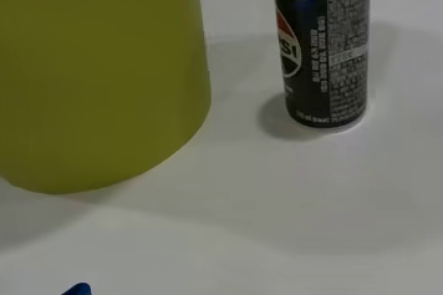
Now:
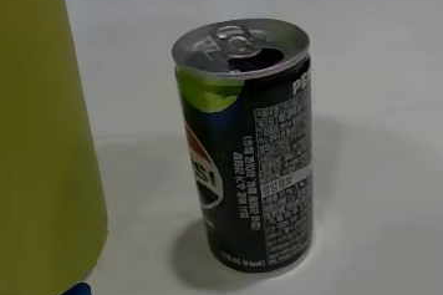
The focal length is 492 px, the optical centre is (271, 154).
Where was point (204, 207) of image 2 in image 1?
[286, 76]
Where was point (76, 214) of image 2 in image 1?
[194, 78]
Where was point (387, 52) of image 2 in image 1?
out of view
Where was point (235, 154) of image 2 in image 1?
[312, 31]
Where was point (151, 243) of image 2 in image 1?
[243, 108]
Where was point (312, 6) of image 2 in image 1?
out of view
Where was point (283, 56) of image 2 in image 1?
out of view
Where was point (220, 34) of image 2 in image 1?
out of view
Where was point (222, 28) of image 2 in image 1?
out of view
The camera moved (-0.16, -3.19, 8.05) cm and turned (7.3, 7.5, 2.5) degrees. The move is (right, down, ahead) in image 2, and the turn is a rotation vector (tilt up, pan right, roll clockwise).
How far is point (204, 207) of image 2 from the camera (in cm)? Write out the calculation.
Same point in image 1: (286, 76)
Lens distortion: small
Without the rotation = (286, 76) rotated by (-7.3, -7.5, -2.5) degrees = (220, 140)
Disparity in y = 140 − 207 = -67 px
Pixels from centre = 140 − 154 = -14 px
Depth = (focal length × move down − pixels from centre × move ahead) / disparity = (492 × (-3.19) − (-14) × 8.05) / (-67) = (-1569.48 − (-112.7)) / (-67) = -1456.78 / (-67) = 21.7 cm
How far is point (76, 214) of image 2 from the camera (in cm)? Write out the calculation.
Same point in image 1: (194, 78)
Lens distortion: small
Without the rotation = (194, 78) rotated by (-7.3, -7.5, -2.5) degrees = (125, 145)
Disparity in y = 145 − 214 = -69 px
Pixels from centre = 145 − 154 = -9 px
Depth = (focal length × move down − pixels from centre × move ahead) / disparity = (492 × (-3.19) − (-9) × 8.05) / (-69) = (-1569.48 − (-72.45)) / (-69) = -1497.03 / (-69) = 21.7 cm
